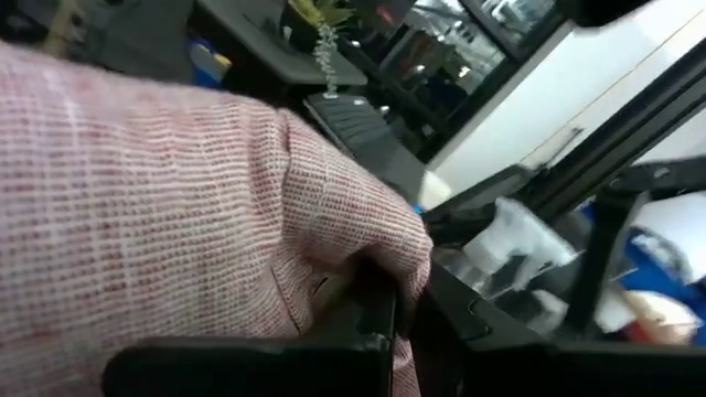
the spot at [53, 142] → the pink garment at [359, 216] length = 0.057 m
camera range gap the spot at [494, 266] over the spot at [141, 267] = 0.239 m
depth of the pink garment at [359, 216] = 0.081 m
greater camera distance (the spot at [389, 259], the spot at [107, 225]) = the spot at [389, 259]
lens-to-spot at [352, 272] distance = 0.089 m
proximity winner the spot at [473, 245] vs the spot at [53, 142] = the spot at [53, 142]
